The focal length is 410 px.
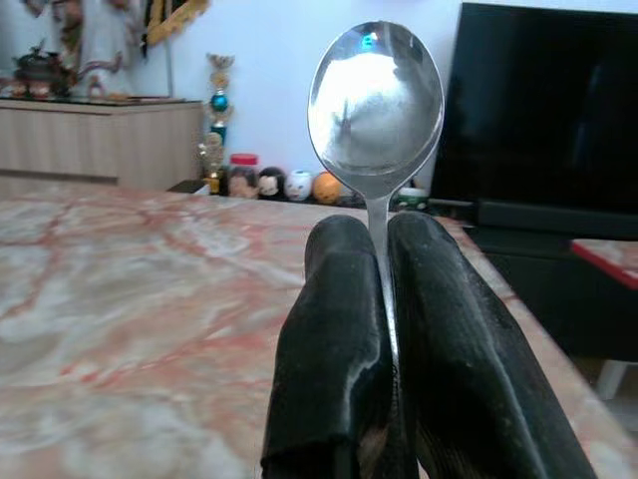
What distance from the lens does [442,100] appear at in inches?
4.55

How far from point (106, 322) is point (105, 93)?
1059 mm

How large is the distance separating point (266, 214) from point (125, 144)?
46.3cm

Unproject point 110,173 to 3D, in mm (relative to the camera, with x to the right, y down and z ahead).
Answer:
(-514, -153, 986)

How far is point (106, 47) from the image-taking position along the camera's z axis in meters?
1.198

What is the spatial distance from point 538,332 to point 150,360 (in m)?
0.407

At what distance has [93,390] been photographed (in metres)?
0.316

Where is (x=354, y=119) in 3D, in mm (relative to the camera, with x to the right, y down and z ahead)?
(12, -35, 119)

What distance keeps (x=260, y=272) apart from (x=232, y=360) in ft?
0.607

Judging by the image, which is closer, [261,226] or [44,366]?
[44,366]

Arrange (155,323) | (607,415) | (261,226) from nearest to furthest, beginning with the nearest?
(607,415) → (155,323) → (261,226)

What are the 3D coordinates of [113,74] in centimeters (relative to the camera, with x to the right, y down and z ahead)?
(-63.9, -50.5, 124.3)

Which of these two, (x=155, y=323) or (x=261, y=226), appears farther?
(x=261, y=226)

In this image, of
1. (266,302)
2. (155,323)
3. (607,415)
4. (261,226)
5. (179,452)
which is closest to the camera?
(179,452)

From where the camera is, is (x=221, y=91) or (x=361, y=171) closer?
(x=361, y=171)

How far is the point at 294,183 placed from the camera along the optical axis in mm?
1459

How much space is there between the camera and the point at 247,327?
41.3 centimetres

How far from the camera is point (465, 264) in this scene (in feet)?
0.240

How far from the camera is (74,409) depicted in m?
0.296

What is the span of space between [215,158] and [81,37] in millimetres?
529

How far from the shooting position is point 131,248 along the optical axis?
0.586 m

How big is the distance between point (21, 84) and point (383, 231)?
120.5 centimetres

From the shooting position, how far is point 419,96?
0.382 feet
